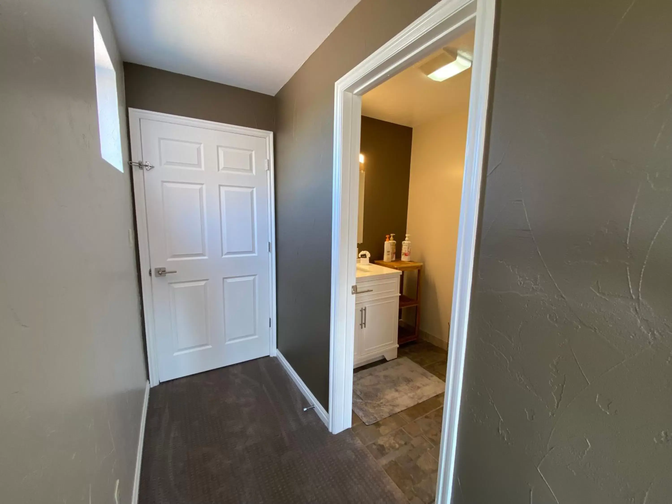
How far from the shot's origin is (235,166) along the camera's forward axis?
7.25 ft

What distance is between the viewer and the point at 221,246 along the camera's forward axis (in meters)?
2.24

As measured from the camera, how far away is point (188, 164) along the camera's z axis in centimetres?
205

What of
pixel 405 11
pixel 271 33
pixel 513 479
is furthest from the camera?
pixel 271 33

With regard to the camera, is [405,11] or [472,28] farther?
[405,11]

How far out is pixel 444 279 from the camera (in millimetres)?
2762

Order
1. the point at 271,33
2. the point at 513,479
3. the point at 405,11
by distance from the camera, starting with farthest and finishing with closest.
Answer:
the point at 271,33
the point at 405,11
the point at 513,479

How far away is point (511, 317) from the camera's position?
0.75m

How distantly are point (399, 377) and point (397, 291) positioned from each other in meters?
0.72

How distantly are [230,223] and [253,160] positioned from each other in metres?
0.55

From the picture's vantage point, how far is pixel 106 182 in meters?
1.14

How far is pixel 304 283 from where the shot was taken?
197cm

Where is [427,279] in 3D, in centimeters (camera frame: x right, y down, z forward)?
(100, 30, 296)

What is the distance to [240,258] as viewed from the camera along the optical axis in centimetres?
233

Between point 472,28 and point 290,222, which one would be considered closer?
point 472,28

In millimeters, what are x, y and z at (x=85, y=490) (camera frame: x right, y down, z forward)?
(-611, 580, 662)

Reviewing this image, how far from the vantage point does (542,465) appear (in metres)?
0.70

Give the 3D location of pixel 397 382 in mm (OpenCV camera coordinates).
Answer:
(504, 1074, 2236)

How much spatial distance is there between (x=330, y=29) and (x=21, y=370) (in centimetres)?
180

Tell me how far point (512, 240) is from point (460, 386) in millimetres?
504

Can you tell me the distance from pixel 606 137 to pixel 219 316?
2.47 meters

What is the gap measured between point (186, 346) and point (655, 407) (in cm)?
255

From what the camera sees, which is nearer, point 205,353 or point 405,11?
point 405,11
